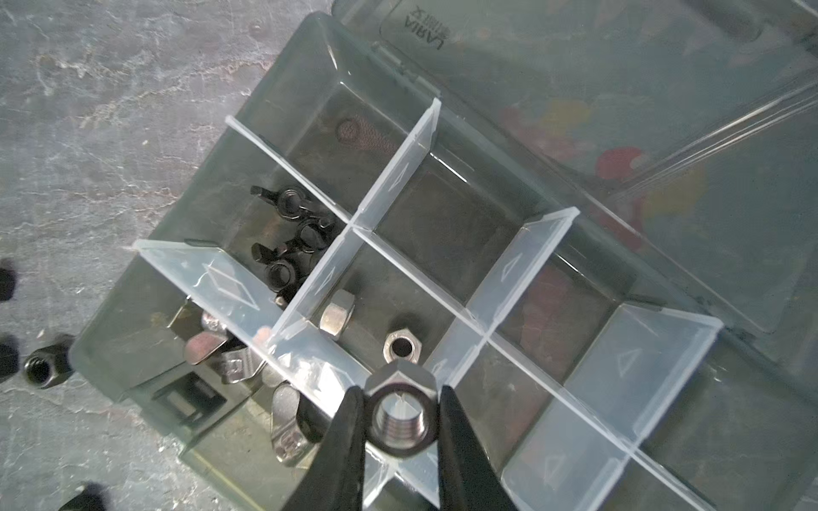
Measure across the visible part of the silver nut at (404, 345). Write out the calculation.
Real size ≈ 2.2 cm
Edges: (384, 345), (421, 346)
Size in the image = √((421 - 384)² + (346 - 345)²) = 37 px
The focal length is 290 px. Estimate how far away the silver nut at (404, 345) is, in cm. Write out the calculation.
Distance = focal length · real size / size in the image = 290 · 2.2 / 37 = 17.2 cm
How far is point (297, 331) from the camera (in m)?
0.15
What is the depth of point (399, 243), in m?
0.18
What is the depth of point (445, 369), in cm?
13.5
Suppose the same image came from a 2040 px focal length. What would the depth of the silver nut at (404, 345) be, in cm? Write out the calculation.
Distance = focal length · real size / size in the image = 2040 · 2.2 / 37 = 121.3 cm
